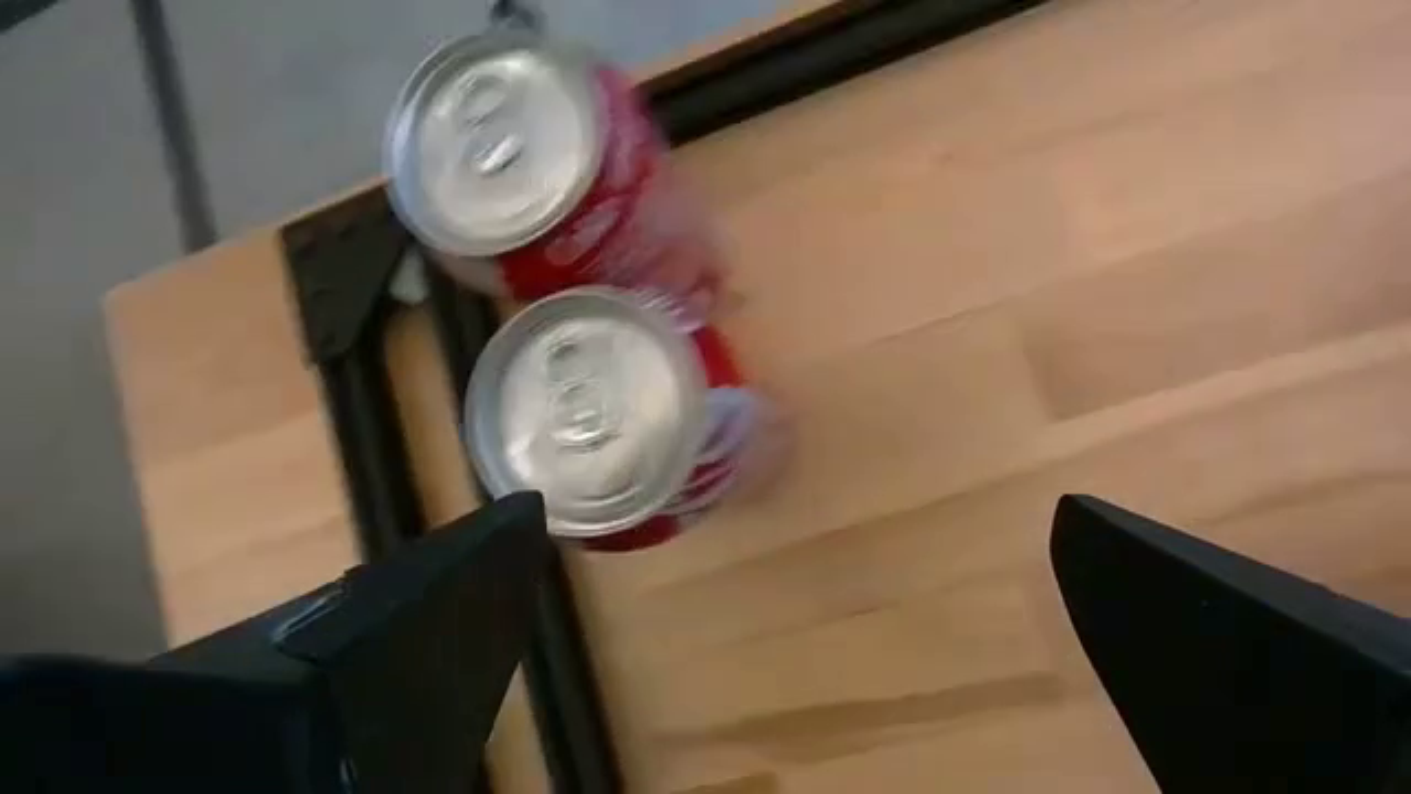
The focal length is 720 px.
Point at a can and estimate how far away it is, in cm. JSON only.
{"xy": [620, 420], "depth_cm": 14.8}
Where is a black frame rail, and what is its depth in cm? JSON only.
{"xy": [349, 243], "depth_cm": 28.2}
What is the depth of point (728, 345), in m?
0.269
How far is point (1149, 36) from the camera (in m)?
0.243
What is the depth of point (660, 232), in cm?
18.9
